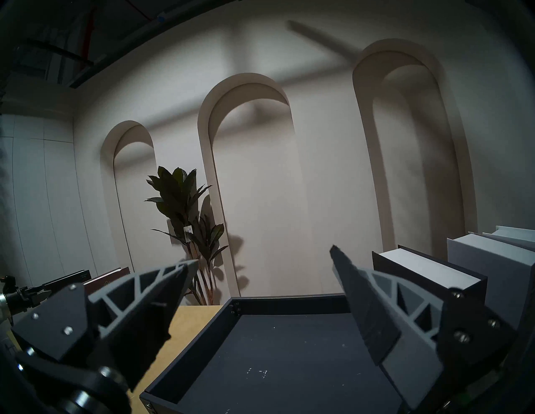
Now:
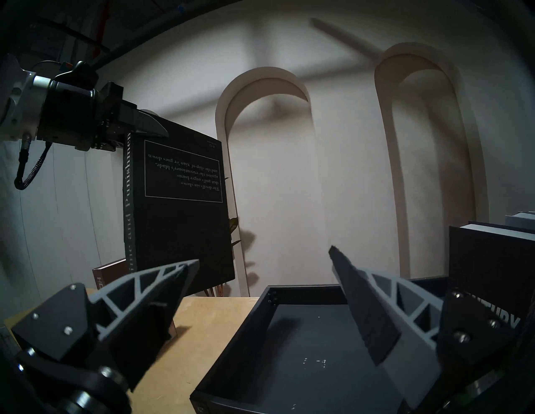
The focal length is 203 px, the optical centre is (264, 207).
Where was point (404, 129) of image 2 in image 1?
[386, 128]
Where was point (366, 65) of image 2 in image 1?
[344, 65]
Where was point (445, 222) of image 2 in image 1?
[431, 220]
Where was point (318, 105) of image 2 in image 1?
[298, 109]
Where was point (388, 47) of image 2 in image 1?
[367, 46]
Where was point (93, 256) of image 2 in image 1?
[88, 266]
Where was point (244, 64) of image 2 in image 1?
[224, 71]
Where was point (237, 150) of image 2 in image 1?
[221, 157]
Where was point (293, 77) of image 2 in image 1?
[272, 82]
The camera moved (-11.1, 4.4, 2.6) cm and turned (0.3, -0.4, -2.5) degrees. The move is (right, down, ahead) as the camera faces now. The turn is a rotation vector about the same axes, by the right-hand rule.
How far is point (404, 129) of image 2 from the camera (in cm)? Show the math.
Match in image 1: (386, 128)
Lens distortion: too large to triangulate
Depth by eye ≈ 150.2 cm
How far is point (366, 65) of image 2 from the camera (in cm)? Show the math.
Match in image 1: (344, 65)
Lens distortion: too large to triangulate
Depth by eye ≈ 136.1 cm
